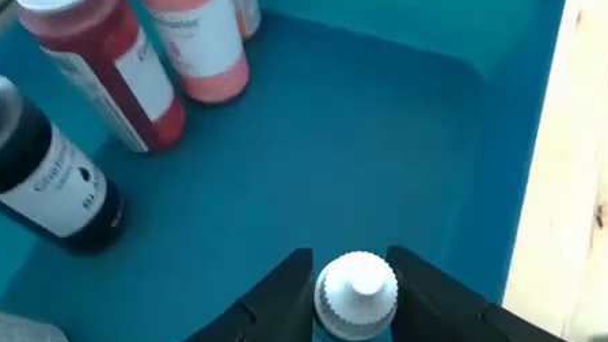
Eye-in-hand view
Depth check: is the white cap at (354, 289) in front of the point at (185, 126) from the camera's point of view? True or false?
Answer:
True
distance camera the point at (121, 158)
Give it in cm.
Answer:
Close to 21.5 cm.
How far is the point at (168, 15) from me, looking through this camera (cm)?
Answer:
I'd say 17.1 cm.
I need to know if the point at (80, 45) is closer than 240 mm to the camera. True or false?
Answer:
True
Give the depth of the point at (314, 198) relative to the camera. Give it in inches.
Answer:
I'd estimate 7.8 in.
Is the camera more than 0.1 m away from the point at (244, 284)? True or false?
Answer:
True
